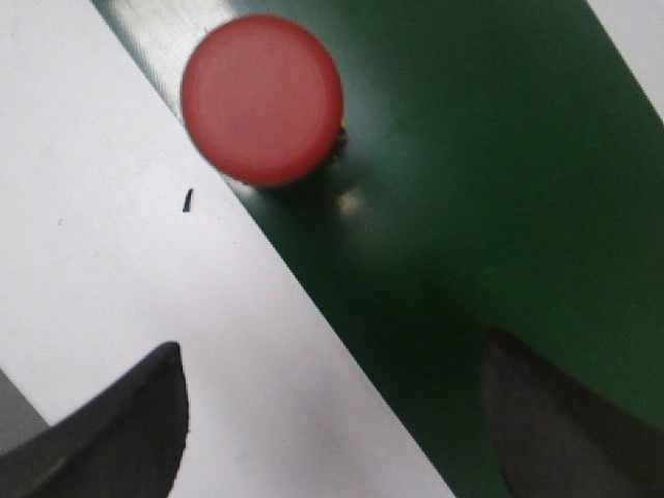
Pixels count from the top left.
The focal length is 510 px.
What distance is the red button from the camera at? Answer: It's roughly 8.5 centimetres from the lens.
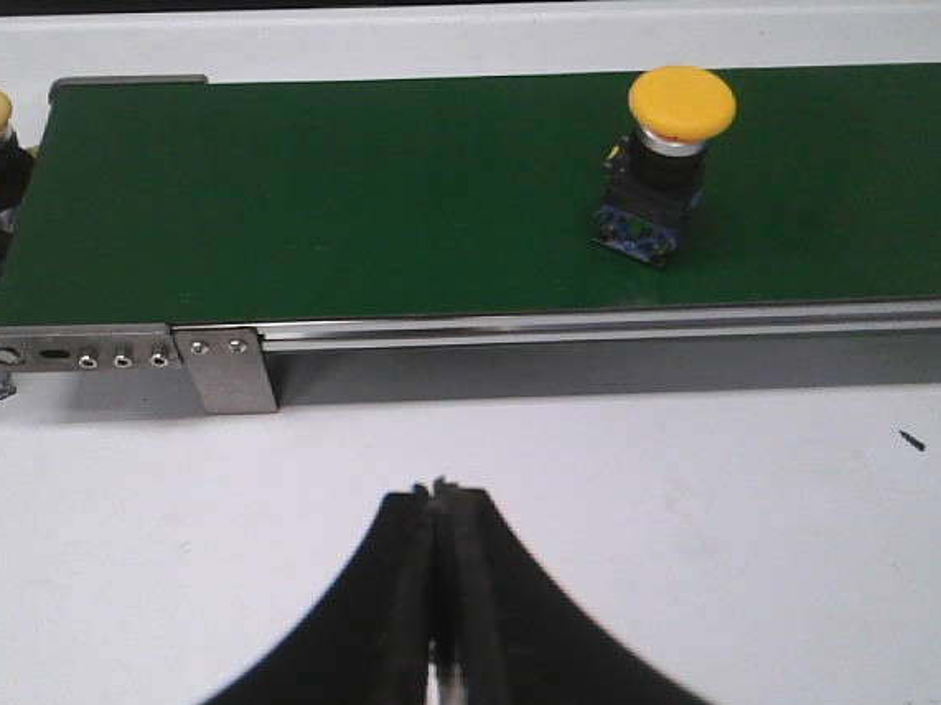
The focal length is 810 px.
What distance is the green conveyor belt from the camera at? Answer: It's roughly 36.7 centimetres from the lens.
